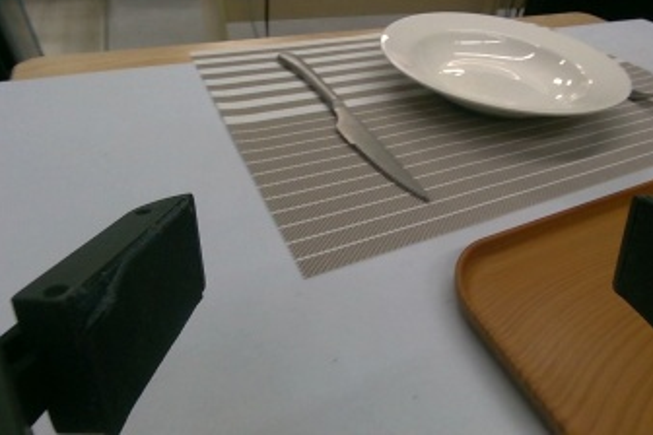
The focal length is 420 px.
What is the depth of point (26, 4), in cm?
236.6
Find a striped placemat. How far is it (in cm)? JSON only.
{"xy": [492, 166], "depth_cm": 29.7}
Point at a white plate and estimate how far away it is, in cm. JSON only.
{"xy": [508, 68], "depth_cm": 41.5}
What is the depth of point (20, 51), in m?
1.206
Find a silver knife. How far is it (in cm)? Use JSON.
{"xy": [362, 138], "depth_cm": 30.5}
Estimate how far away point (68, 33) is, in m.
2.122
